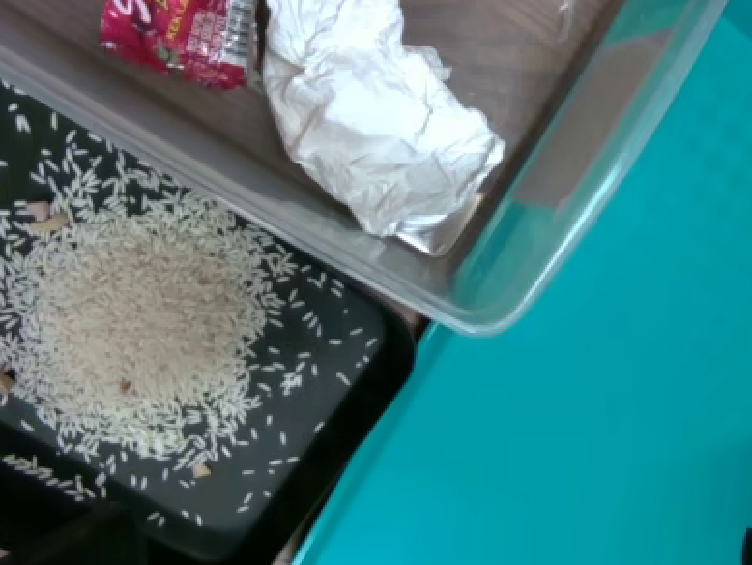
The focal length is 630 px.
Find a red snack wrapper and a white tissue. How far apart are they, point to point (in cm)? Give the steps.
Red snack wrapper: at (180, 8), depth ≈ 25.6 cm
White tissue: at (399, 149), depth ≈ 25.7 cm
Gap across the image ≈ 10.8 cm
Depth gap = 25.7 - 25.6 = 0.1 cm
Total distance = √(gap across the image² + depth gap²) = √(10.8² + 0.1²) = 10.8 cm
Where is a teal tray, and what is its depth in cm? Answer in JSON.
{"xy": [718, 386], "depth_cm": 36.4}
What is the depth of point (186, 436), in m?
0.315
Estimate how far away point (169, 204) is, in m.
0.287
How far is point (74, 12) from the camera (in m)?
0.262
